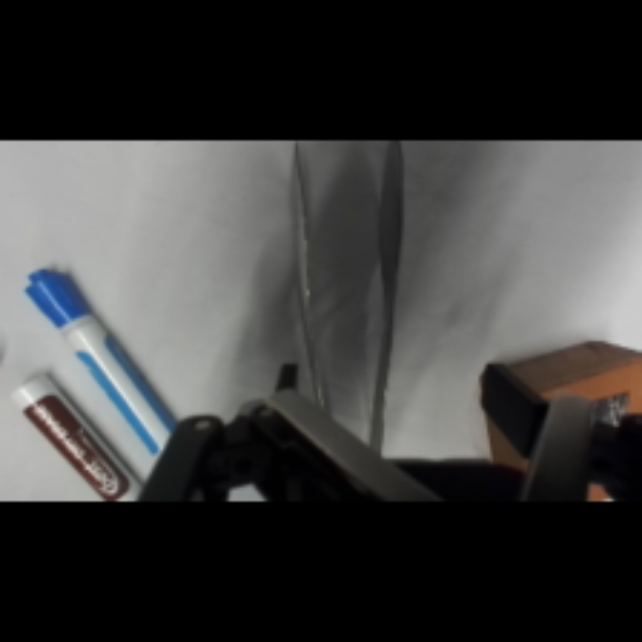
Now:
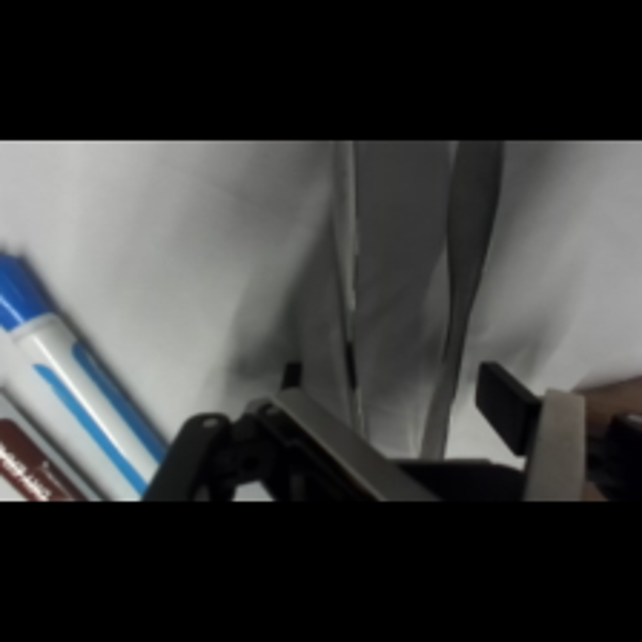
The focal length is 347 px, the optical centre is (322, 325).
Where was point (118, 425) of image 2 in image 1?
[138, 398]
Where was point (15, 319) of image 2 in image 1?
[64, 318]
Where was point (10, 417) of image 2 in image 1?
[54, 393]
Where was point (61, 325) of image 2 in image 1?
[96, 323]
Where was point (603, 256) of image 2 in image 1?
[498, 266]
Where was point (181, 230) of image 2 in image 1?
[185, 253]
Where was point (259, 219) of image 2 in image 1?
[241, 243]
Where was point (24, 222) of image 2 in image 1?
[70, 249]
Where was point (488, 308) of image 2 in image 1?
[415, 305]
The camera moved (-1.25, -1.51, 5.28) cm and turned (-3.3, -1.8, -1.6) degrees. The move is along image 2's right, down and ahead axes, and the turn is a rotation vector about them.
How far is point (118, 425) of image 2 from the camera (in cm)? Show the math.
In image 1: (138, 398)
Lens distortion: small
With the camera's turn undone = (138, 398) rotated by (3.3, 1.8, 1.6) degrees = (152, 372)
Disparity in y = 372 - 425 = -53 px
Pixels from centre = 372 - 325 = 47 px
Depth = (focal length · move down - pixels from centre · move ahead) / disparity = (347 · (-1.51) - 47 · 5.28) / (-53) = (-523.97 - 248.16) / (-53) = -772.13 / (-53) = 14.6 cm
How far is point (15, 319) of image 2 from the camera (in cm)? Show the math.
In image 1: (64, 318)
Lens distortion: small
With the camera's turn undone = (64, 318) rotated by (3.3, 1.8, 1.6) degrees = (80, 291)
Disparity in x = 80 - 15 = 65 px
Pixels from centre = 80 - 322 = -242 px
Depth = (focal length · move right - pixels from centre · move ahead) / disparity = (347 · (-1.25) - (-242) · 5.28) / 65 = (-433.75 - (-1277.76)) / 65 = 844.01 / 65 = 13.0 cm
